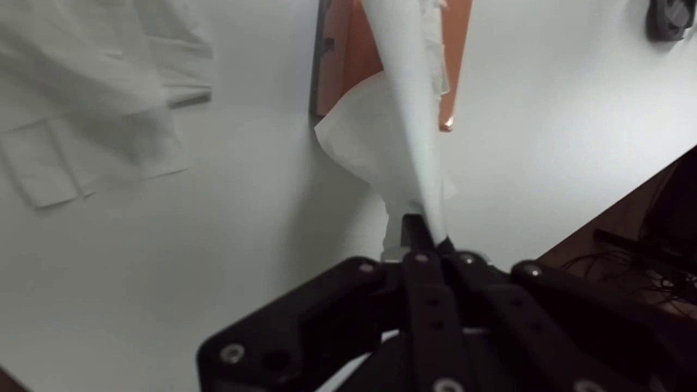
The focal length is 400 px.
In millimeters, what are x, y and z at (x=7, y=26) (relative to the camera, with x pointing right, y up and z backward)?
(-279, 140, -325)

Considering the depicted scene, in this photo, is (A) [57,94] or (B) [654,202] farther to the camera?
(B) [654,202]

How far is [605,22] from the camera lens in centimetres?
57.1

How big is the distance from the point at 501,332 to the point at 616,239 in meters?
2.002

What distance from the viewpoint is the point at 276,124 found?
455 mm

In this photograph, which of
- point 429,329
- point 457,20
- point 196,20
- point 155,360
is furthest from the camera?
point 155,360

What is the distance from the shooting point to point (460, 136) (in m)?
0.537

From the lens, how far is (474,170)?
55.6 cm

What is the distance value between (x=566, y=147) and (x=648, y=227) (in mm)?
1692

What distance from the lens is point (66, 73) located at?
0.339m

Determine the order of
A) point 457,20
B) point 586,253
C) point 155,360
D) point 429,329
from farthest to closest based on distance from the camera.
point 586,253
point 155,360
point 457,20
point 429,329

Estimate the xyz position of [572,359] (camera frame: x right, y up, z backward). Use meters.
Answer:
(0.042, -0.031, -0.076)

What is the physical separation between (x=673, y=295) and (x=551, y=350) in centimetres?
225.8

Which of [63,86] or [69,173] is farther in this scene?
[69,173]

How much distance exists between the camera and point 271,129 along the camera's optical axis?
0.454m

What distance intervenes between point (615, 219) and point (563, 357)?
2136 mm

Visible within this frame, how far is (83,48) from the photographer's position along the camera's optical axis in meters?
0.358

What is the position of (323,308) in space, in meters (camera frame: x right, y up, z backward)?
(-0.007, -0.028, -0.101)

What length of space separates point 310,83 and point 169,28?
150 millimetres

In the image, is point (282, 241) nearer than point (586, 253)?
Yes

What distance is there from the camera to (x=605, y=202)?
0.653m

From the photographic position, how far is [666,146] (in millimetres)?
669

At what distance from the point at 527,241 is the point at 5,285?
660 mm
